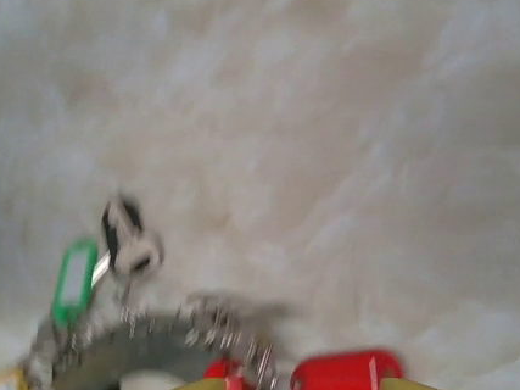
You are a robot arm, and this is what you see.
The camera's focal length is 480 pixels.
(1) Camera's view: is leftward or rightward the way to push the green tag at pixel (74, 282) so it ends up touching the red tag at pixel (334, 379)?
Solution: rightward
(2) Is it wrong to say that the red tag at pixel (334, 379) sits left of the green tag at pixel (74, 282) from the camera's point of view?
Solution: yes
